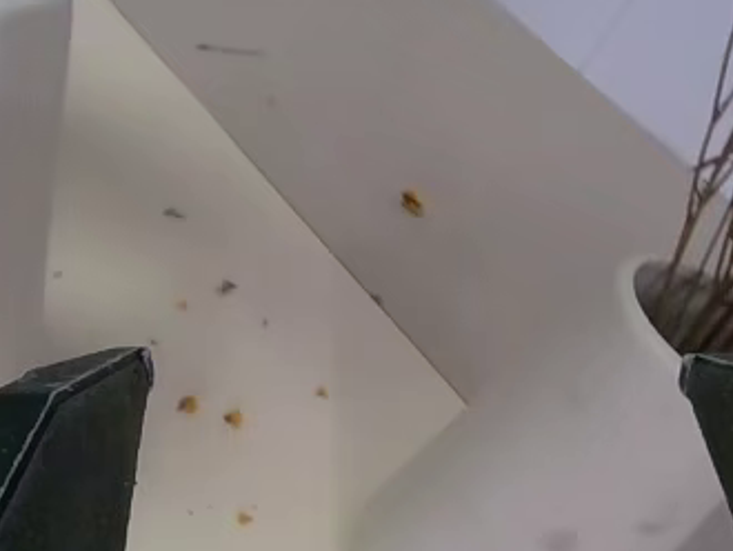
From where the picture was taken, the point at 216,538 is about 11.1 inches away.
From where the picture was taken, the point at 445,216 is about 19.6 inches away.
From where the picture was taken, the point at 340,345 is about 14.9 inches away.
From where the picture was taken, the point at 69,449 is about 3.0 inches away.
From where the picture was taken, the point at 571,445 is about 8.9 inches away.
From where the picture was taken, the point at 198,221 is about 15.5 inches away.
